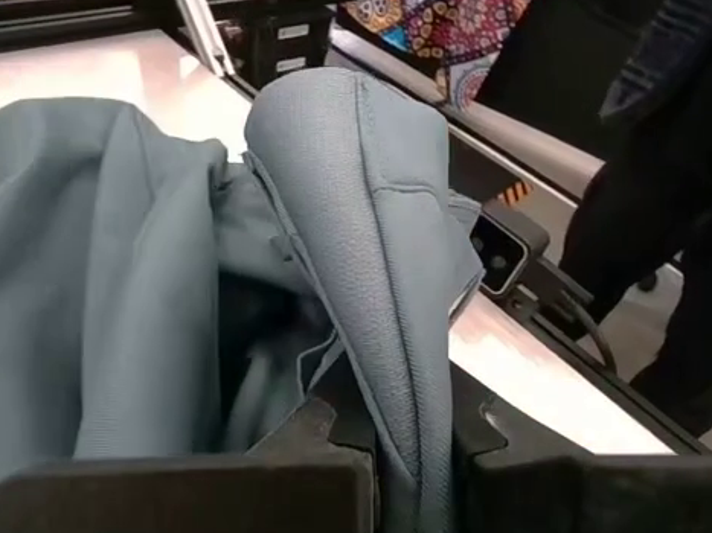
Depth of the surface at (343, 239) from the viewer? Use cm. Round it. about 9 centimeters
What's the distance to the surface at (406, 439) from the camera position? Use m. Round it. about 0.07 meters
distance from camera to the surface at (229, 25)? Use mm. about 572 millimeters
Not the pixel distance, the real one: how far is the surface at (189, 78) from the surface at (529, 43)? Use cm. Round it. about 213 centimeters
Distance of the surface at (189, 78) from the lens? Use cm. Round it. about 47 centimeters
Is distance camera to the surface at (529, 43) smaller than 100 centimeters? no
